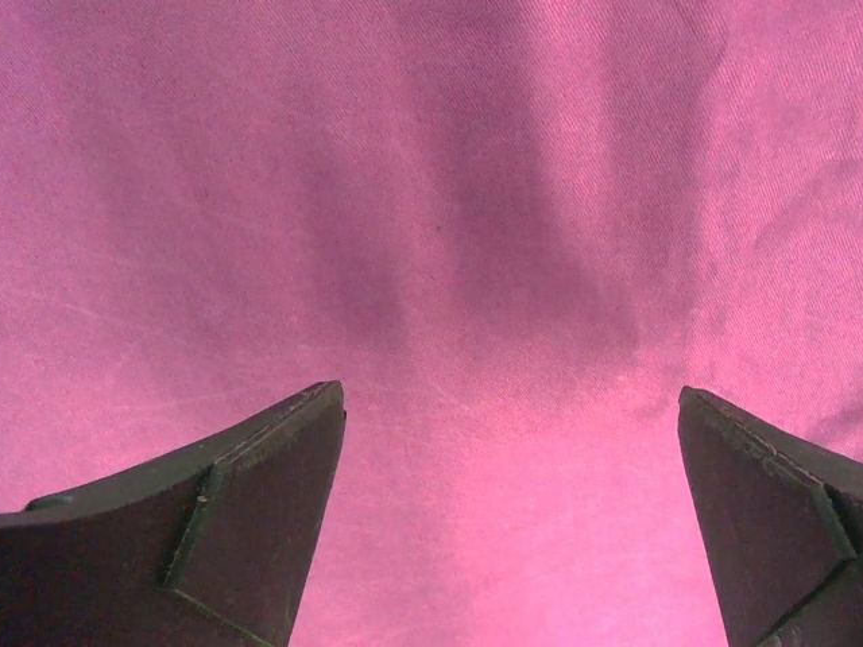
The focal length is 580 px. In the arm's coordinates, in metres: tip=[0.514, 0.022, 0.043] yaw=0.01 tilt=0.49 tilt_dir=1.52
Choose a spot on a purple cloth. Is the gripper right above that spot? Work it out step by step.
Purple cloth: pixel (525, 212)
Going straight down, the gripper lands at: (508, 364)
Error right in the picture ≈ 0.004 m
Error up in the picture ≈ 0.044 m
Picture right, in the arm's axes = (cos(yaw), sin(yaw)) = (cos(0.01), sin(0.01)) = (1.000, 0.010)
Picture up, in the arm's axes = (-sin(yaw), cos(yaw)) = (-0.010, 1.000)
Move = error right × picture right + error up × picture up = 0.004 × (1.000, 0.010) + 0.044 × (-0.010, 1.000) = (0.004, 0.044) m
Goal = tip + move = (0.514, 0.022) + (0.004, 0.044) = (0.518, 0.066) m
Length of the move = √(0.004² + 0.044²) = 0.044 m
Lined up (within 0.02 m)? 0.044 ≥ 0.02, so no
